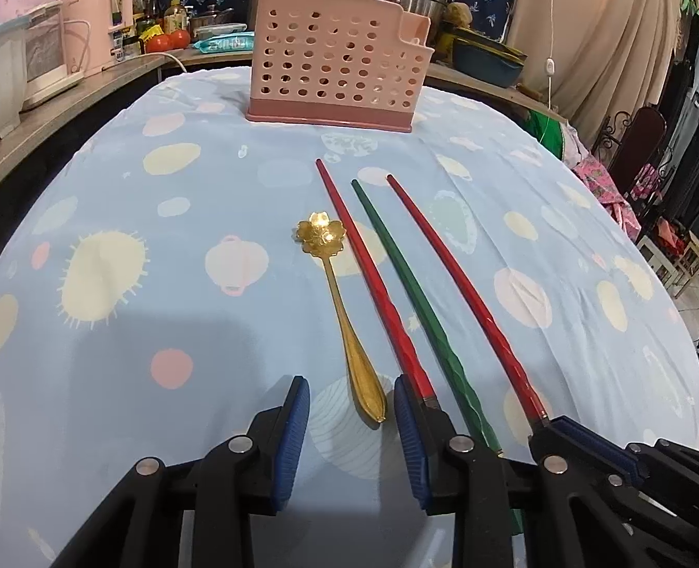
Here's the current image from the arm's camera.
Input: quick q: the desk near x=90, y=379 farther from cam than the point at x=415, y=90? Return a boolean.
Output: False
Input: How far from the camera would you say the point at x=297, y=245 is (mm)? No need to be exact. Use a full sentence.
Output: From the viewpoint of this photo, the point at x=297, y=245 is 179 millimeters away.
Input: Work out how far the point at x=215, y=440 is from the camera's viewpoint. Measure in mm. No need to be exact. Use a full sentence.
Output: Looking through the camera, the point at x=215, y=440 is about 103 millimeters away.
